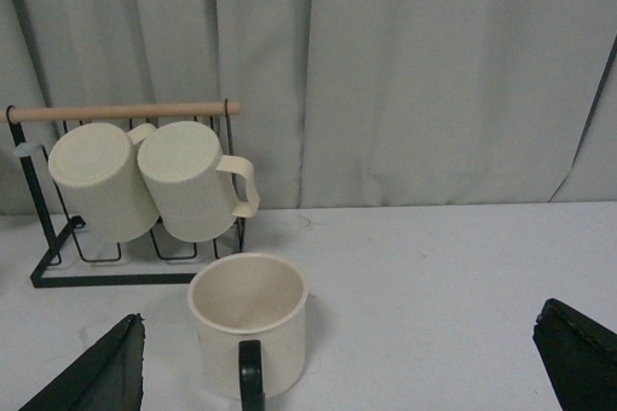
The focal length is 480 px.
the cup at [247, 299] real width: 8.0 centimetres.
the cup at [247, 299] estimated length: 11.9 centimetres.
